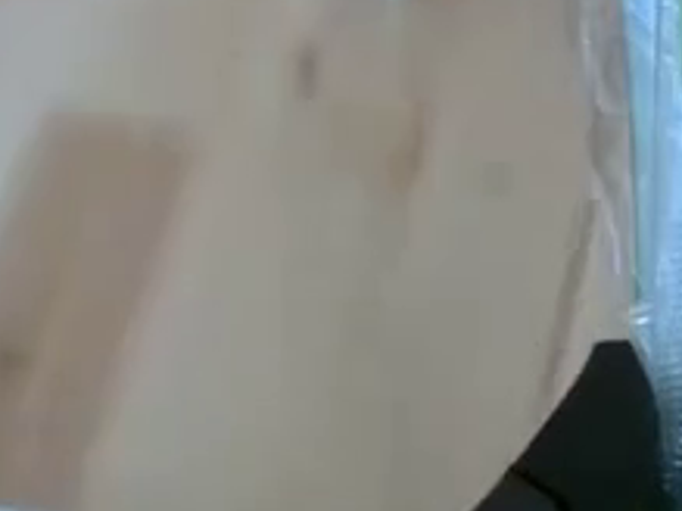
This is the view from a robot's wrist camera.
Operator: At what distance from the camera does the spot at (228, 7) appear? Answer in centimeters. Roughly is fine.
Robot: Close to 27cm.
Operator: Which is closer to the camera if you compare the spot at (163, 42) and the spot at (571, 247)?
Robot: Should be the spot at (571, 247).
Operator: how far is the spot at (571, 247) from the spot at (534, 269) in real life
Answer in centimeters. Roughly is fine.
Robot: Roughly 1cm.
Operator: Which sits further from the lens, the spot at (45, 166) or the spot at (667, 328)?
Robot: The more distant is the spot at (45, 166).
Operator: I'd like the distance from the camera to the spot at (534, 269). Answer in centimeters. Roughly is fine.
Robot: I'd estimate 23cm.
